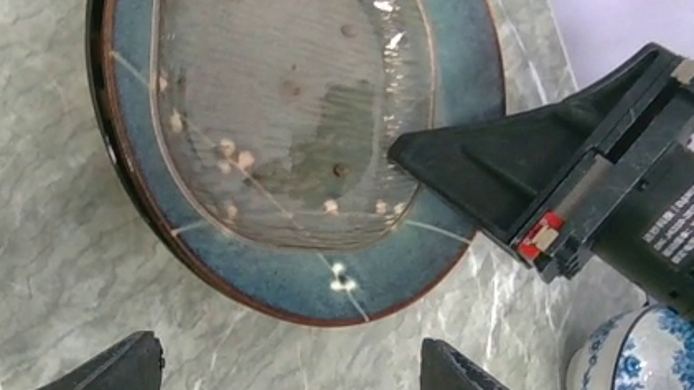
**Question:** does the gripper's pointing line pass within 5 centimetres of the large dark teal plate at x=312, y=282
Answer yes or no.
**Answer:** no

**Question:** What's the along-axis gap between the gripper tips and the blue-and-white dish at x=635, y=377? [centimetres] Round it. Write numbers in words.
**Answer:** seventeen centimetres

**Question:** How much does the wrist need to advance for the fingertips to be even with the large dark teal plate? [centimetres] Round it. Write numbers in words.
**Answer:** ten centimetres

